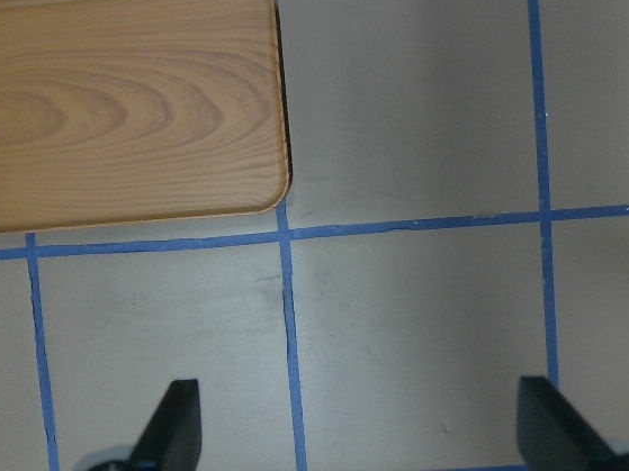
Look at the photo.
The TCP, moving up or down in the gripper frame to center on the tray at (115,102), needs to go 11.6 cm up.
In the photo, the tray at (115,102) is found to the left of the gripper.
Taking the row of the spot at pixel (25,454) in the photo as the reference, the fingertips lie above it.
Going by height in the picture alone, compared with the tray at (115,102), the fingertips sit lower.
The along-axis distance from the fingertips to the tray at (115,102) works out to 34.2 cm.
